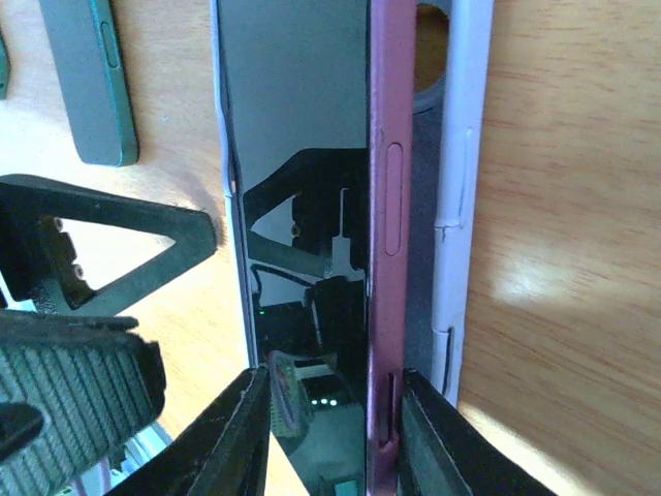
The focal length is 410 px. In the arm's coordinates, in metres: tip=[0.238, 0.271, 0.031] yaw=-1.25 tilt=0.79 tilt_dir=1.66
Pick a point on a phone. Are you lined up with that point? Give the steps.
Phone: at (81, 31)
Spot straight below the gripper: (344, 379)
Gap right in the image ≈ -0.161 m
Gap up in the image ≈ 0.100 m
Image right, in the arm's axes = (cos(yaw), sin(yaw)) = (cos(-1.25), sin(-1.25)) = (0.315, -0.949)
Image up, in the arm's axes = (-sin(yaw), cos(yaw)) = (0.949, 0.315)
Move = gap right × image right + gap up × image up = -0.161 × (0.315, -0.949) + 0.100 × (0.949, 0.315) = (0.044, 0.184) m
New position = tip + move = (0.238, 0.271) + (0.044, 0.184) = (0.282, 0.455) m
Distance to move = √(0.044² + 0.184²) = 0.189 m
Lined up (within 0.02 m)? 0.189 ≥ 0.02, so no
